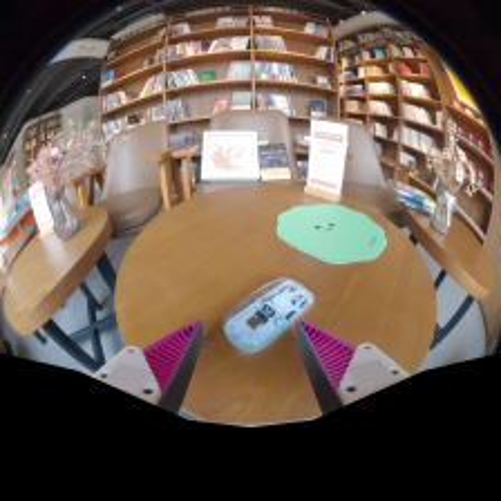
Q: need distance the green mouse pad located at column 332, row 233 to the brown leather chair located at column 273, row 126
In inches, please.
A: 36 in
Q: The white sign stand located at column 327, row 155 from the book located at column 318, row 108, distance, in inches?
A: 70 in
